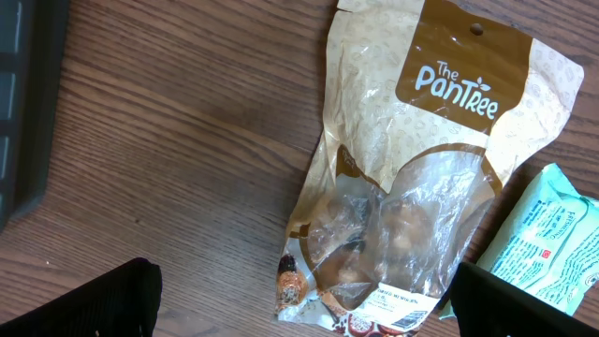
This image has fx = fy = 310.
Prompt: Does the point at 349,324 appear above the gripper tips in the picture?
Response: No.

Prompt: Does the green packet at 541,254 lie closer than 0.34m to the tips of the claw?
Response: yes

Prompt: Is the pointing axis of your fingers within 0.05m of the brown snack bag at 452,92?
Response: no

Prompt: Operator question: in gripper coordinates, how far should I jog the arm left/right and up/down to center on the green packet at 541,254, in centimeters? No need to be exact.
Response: Move the gripper 15cm to the right and 6cm down.

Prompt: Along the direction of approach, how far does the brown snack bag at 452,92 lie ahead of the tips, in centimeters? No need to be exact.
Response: I'd say 9cm.

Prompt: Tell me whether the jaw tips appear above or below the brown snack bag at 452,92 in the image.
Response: In the image, the jaw tips are below the brown snack bag at 452,92.

